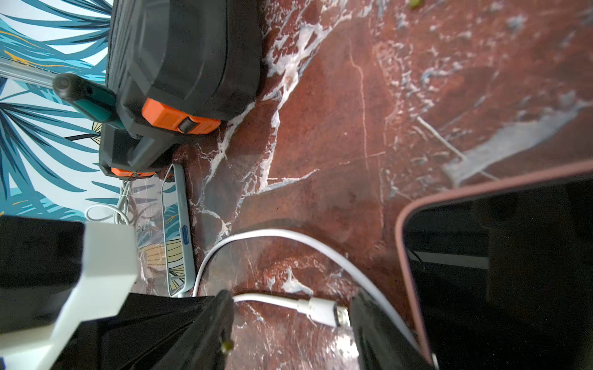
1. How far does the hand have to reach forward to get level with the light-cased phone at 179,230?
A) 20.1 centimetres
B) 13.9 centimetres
B
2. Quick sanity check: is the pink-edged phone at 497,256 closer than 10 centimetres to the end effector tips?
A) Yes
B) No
A
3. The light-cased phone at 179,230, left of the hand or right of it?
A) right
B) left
B
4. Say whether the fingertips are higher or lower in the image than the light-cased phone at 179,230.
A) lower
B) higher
A
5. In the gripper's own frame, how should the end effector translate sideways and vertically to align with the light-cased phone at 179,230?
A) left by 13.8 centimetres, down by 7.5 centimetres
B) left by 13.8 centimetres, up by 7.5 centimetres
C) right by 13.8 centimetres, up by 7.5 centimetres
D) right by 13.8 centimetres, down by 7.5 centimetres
A
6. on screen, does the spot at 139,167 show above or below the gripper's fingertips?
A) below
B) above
B
